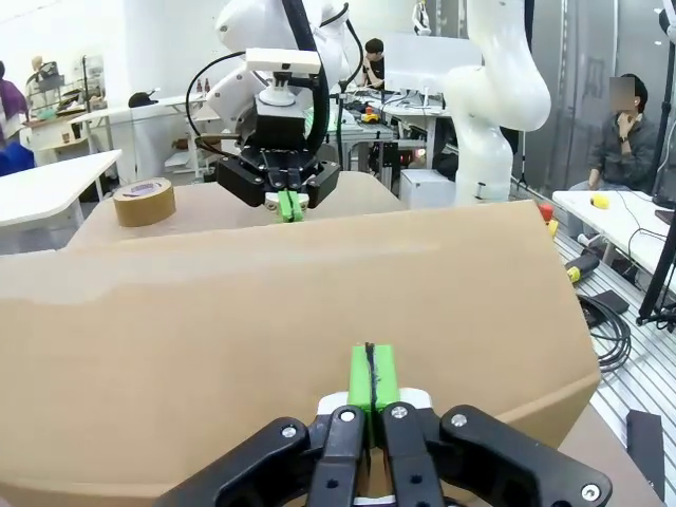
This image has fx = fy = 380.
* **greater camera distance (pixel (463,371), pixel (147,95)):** pixel (147,95)
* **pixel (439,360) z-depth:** 17.8cm
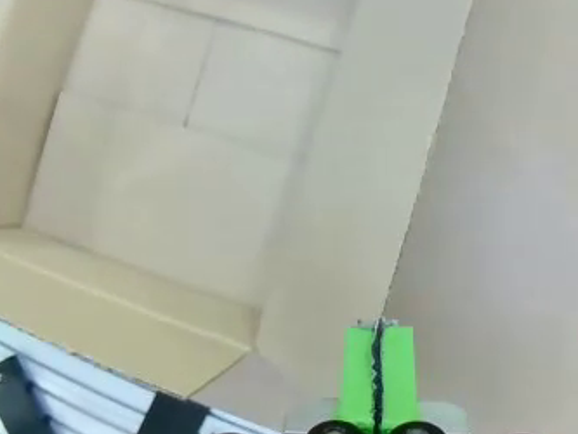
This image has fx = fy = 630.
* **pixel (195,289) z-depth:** 50.3cm
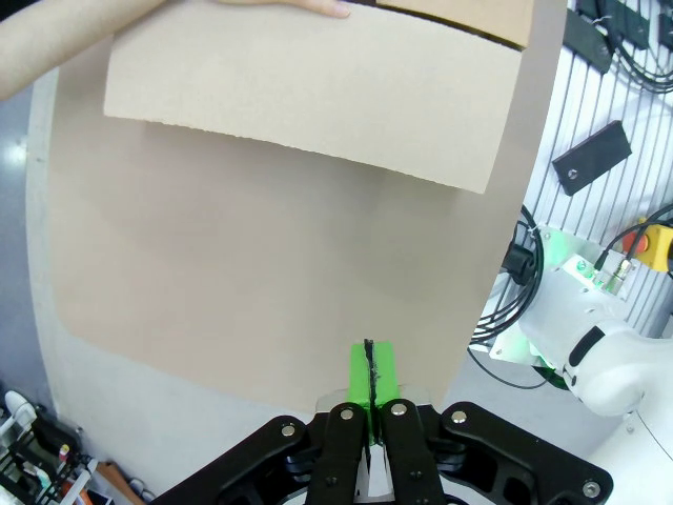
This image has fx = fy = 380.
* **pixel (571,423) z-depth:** 114.4cm
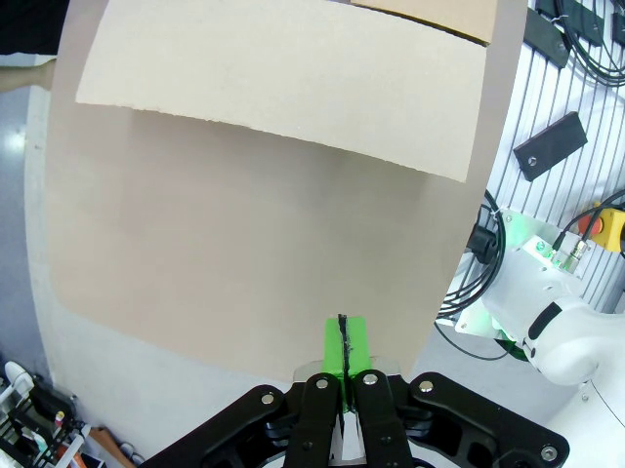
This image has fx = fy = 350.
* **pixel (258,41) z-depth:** 24.7cm
